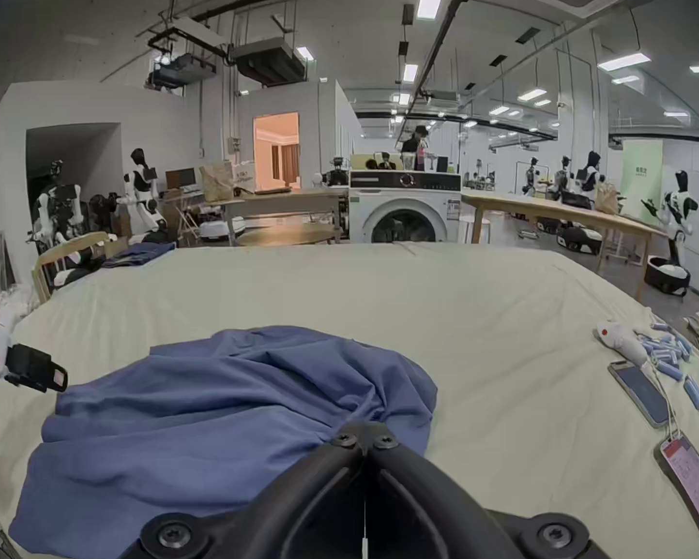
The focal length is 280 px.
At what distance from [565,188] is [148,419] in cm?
588.8

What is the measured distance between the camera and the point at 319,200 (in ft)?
5.01

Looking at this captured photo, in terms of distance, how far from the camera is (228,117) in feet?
17.18

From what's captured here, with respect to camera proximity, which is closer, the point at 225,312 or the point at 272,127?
the point at 225,312

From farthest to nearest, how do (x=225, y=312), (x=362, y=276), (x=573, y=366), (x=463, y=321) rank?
(x=362, y=276)
(x=225, y=312)
(x=463, y=321)
(x=573, y=366)

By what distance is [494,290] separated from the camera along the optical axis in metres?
0.59

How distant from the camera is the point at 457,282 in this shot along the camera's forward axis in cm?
64.3

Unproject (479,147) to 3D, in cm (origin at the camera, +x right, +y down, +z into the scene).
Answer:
(356.9, -377.4, 665.1)

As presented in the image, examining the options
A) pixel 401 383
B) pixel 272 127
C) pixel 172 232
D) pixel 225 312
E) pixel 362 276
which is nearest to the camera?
pixel 401 383

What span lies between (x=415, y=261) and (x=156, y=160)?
569.9 cm

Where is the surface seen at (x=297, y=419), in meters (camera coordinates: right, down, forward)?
(-0.050, 0.130, 0.232)

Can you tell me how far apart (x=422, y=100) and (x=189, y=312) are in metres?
8.76

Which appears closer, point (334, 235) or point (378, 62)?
point (334, 235)

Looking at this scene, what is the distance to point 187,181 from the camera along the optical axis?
15.581ft

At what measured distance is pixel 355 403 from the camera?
0.838 feet

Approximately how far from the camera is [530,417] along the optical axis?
248 mm

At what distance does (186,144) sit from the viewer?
492.4cm

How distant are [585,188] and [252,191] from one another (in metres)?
4.27

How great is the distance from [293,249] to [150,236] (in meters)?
3.22

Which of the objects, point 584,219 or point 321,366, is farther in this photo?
point 584,219

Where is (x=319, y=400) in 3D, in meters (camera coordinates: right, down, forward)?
(-0.031, 0.122, 0.262)

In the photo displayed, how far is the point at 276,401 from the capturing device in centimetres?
25.6

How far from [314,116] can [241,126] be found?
5.868 feet
